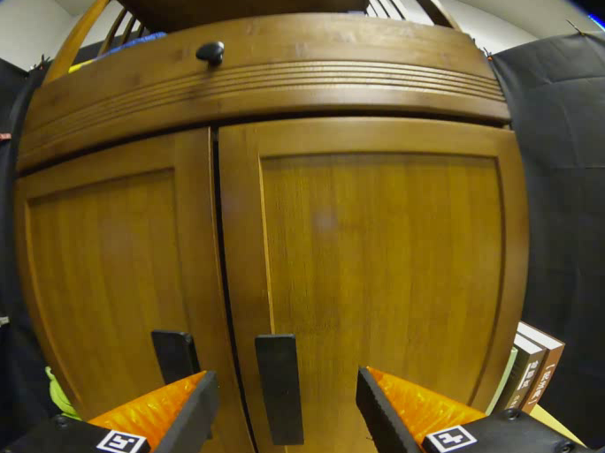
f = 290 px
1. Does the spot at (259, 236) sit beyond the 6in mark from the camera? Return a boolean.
True
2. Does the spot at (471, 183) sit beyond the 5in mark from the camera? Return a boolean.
True
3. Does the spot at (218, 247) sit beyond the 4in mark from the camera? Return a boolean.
True
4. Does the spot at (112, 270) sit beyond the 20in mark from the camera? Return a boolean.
False
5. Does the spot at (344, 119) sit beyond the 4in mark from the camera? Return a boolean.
True
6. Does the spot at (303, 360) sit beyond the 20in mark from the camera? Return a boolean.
False
